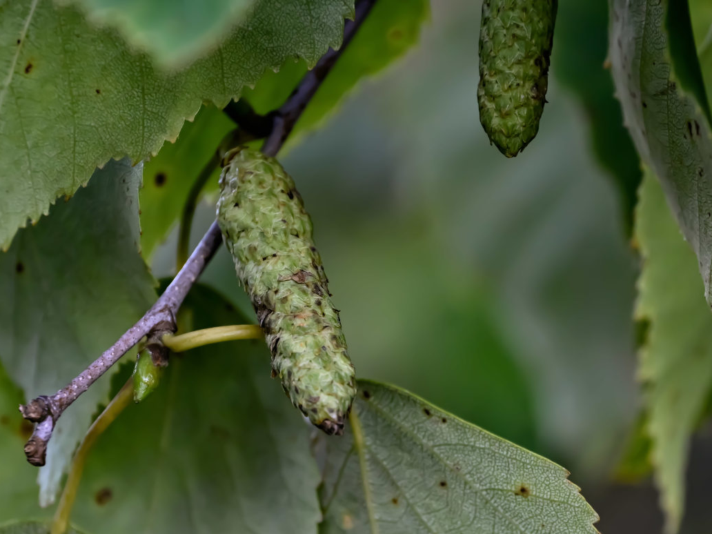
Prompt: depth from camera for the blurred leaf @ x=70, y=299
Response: Roughly 0.109 m.

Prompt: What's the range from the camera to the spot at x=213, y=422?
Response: Roughly 0.113 m.

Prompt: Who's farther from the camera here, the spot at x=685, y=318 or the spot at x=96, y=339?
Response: The spot at x=685, y=318.

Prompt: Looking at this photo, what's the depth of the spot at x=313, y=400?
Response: Roughly 0.088 m.

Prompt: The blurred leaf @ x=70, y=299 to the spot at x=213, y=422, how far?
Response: Roughly 0.019 m.

